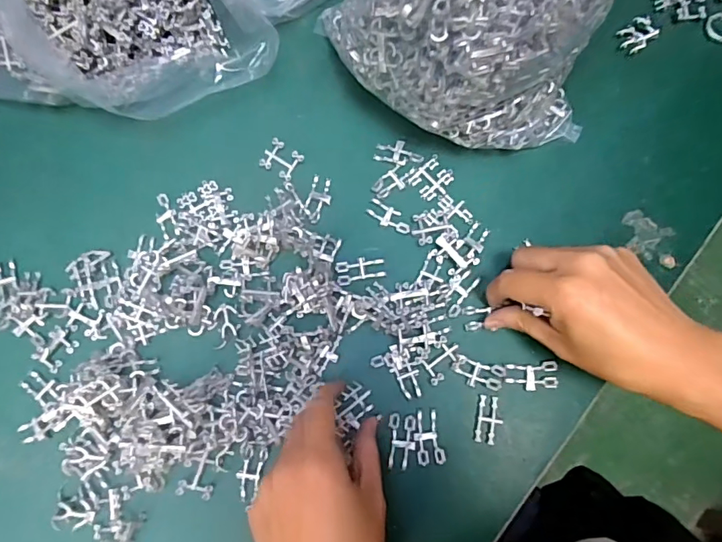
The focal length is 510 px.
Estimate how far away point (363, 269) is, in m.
0.342
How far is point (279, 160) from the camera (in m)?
0.357
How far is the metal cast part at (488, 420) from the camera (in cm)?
32.5
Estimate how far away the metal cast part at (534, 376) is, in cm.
32.9
